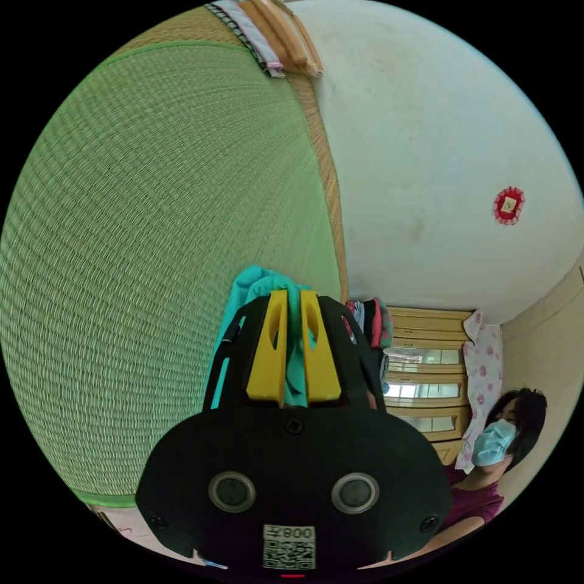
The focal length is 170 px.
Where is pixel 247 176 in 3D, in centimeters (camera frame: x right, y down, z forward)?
(-9.1, -23.4, 27.8)

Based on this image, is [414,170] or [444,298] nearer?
[414,170]

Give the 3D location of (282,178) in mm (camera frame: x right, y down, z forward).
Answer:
(-31, -322, 400)

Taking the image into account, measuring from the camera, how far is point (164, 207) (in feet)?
0.49

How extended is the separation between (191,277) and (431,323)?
3.05 meters

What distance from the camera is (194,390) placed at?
199 mm

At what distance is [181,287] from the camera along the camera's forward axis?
188 millimetres

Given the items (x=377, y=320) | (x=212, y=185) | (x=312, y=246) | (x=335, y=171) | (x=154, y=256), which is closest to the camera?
(x=154, y=256)

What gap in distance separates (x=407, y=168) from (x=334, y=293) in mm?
1038

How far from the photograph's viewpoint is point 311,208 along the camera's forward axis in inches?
24.18

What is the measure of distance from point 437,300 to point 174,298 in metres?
2.98

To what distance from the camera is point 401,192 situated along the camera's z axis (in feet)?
3.15

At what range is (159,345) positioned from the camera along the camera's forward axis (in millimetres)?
156

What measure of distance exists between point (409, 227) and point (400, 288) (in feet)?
3.48

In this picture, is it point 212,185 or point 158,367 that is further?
point 212,185

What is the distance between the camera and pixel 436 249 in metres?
1.28

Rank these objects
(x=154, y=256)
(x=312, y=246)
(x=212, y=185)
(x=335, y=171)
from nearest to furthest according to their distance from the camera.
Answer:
(x=154, y=256) → (x=212, y=185) → (x=312, y=246) → (x=335, y=171)

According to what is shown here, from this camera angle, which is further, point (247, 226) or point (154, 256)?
point (247, 226)

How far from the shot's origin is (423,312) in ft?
7.48

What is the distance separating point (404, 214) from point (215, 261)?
1.47 meters

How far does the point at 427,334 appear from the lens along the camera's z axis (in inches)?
83.13

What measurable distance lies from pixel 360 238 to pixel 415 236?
1.711 feet

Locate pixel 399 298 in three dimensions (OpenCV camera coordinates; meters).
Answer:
(1.602, 0.027, 2.296)
